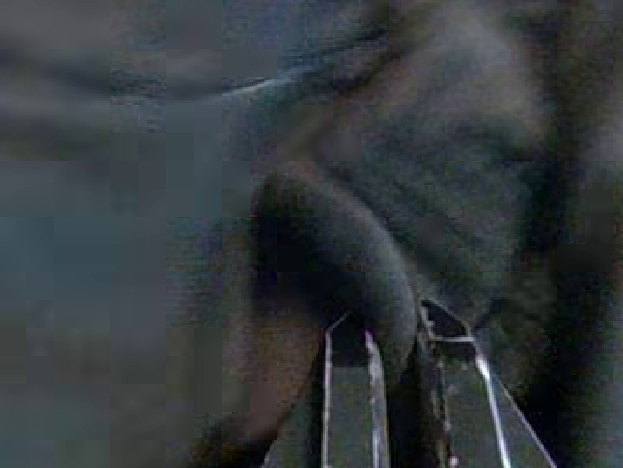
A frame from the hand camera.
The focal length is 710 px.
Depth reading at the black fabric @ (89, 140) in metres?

0.101 m

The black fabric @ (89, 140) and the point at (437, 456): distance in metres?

0.063 m

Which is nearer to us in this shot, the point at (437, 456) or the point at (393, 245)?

the point at (437, 456)

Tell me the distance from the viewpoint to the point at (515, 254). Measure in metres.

0.108 m

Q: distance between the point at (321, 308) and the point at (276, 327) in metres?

0.007 m

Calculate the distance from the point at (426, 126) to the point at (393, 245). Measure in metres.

0.020 m

